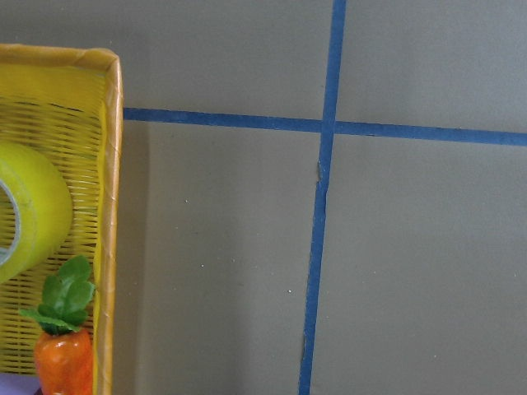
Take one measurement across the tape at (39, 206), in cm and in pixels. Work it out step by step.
Real size ≈ 9.0 cm
Opposite edges: (36, 151), (36, 264)
Size in pixels = 264 - 151 = 113 px
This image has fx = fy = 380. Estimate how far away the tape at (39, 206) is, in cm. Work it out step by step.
Depth = focal length * real size / size in pixels = 380 * 9.0 / 113 = 30.3 cm
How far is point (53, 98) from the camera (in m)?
0.298
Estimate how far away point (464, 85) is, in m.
0.298
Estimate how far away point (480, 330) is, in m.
0.322
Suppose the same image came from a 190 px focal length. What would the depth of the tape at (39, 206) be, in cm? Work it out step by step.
Depth = focal length * real size / size in pixels = 190 * 9.0 / 113 = 15.1 cm
